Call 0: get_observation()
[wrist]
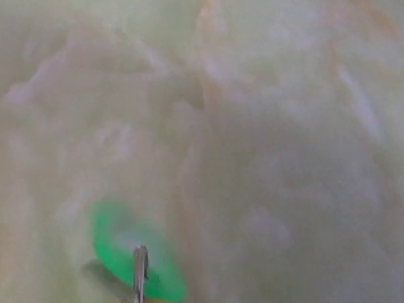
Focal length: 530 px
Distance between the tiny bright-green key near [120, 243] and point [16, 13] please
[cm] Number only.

8.0

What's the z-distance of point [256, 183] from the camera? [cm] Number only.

17.1

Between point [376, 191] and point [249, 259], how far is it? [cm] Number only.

5.4

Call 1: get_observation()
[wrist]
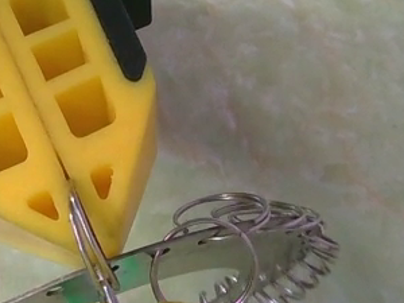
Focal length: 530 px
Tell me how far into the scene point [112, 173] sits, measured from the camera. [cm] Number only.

10.5

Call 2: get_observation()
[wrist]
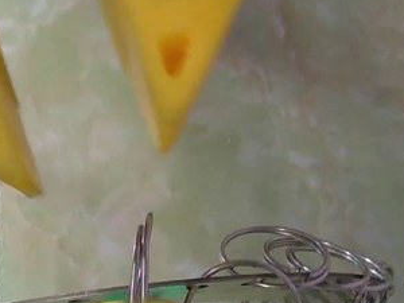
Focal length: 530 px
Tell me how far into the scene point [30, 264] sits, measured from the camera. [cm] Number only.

26.5

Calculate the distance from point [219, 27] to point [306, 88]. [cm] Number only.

23.9

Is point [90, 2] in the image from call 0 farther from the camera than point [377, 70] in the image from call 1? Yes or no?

no

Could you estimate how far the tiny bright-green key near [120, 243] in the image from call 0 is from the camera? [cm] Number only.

14.9

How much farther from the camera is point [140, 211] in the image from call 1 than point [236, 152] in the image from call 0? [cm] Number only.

14.8

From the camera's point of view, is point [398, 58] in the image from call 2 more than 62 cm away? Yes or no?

no

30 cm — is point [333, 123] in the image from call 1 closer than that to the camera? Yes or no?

no

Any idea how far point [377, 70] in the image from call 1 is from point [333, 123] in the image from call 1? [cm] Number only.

5.8

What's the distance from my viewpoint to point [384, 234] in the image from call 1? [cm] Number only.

32.7

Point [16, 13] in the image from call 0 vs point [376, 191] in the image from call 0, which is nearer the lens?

point [16, 13] in the image from call 0

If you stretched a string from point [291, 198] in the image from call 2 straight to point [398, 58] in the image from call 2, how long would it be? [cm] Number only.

10.9

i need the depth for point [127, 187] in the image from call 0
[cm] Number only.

15.5

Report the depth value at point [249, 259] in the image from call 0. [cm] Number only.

16.2

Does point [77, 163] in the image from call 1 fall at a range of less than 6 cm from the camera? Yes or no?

no

